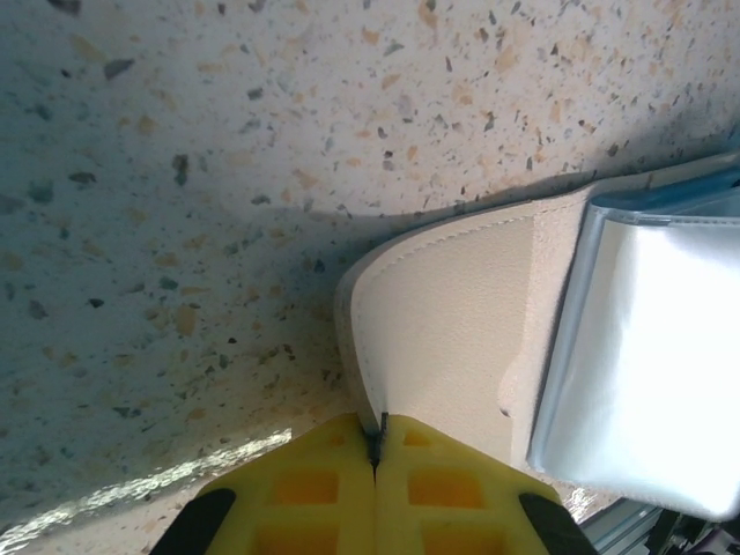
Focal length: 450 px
- Give me the range from the camera to the surface at x=167, y=257.
- approx. 6.8 cm
- Which of the surface at x=367, y=29 or the surface at x=559, y=348 is the shorter distance from the camera?
- the surface at x=367, y=29
- Next, the distance between the surface at x=356, y=465 and the surface at x=559, y=348.
- approx. 8.3 cm
